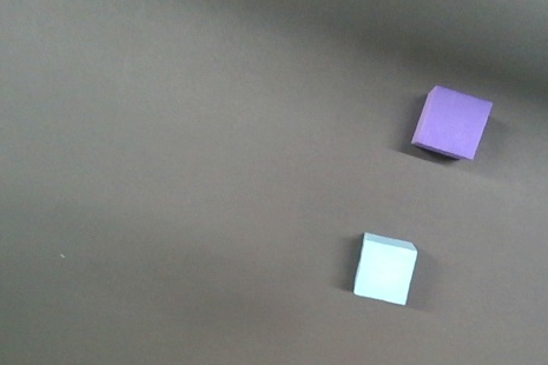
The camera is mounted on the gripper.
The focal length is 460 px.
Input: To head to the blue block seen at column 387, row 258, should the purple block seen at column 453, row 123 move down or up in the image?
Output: down
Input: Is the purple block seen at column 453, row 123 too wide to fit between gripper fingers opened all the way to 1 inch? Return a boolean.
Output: True
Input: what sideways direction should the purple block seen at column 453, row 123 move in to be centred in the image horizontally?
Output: left
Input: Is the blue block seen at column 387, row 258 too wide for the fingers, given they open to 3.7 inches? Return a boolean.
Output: False
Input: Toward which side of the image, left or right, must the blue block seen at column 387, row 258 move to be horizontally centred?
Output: left
